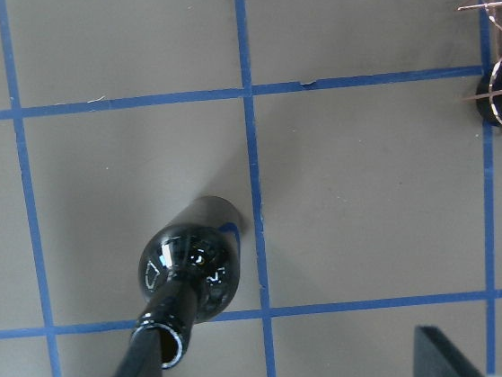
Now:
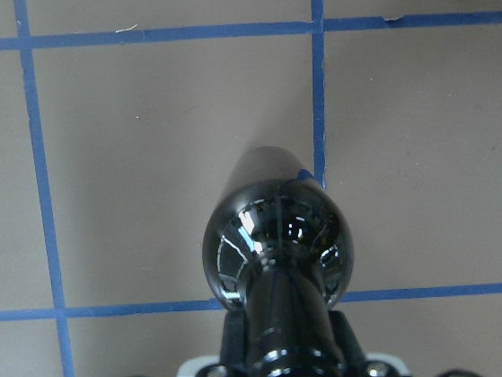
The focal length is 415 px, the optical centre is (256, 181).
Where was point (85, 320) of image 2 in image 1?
[70, 336]
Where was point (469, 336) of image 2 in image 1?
[394, 342]
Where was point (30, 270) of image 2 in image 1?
[24, 295]
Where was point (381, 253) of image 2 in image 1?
[313, 273]
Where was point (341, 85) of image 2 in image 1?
[270, 136]
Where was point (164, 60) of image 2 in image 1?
[127, 123]
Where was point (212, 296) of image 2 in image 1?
hidden
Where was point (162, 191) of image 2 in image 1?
[129, 227]
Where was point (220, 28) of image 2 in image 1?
[170, 96]
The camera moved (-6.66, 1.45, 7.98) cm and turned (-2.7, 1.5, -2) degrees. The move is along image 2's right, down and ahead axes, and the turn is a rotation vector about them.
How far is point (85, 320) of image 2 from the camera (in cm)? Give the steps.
Same point in image 1: (70, 336)
Lens distortion: small
Without the rotation = (70, 336) rotated by (2.7, -1.5, 2) degrees = (55, 309)
Disparity in x = 55 - 85 = -30 px
Pixels from centre = 55 - 256 = -201 px
Depth = (focal length * move right - pixels from centre * move ahead) / disparity = (415 * (-6.66) - (-201) * 7.98) / (-30) = (-2763.9 - (-1603.98)) / (-30) = -1159.92 / (-30) = 38.7 cm
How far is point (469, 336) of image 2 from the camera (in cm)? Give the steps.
Same point in image 1: (394, 342)
Lens distortion: small
Without the rotation = (394, 342) rotated by (2.7, -1.5, 2) degrees = (375, 323)
Disparity in x = 375 - 469 = -94 px
Pixels from centre = 375 - 256 = 119 px
Depth = (focal length * move right - pixels from centre * move ahead) / disparity = (415 * (-6.66) - 119 * 7.98) / (-94) = (-2763.9 - 949.62) / (-94) = -3713.52 / (-94) = 39.5 cm
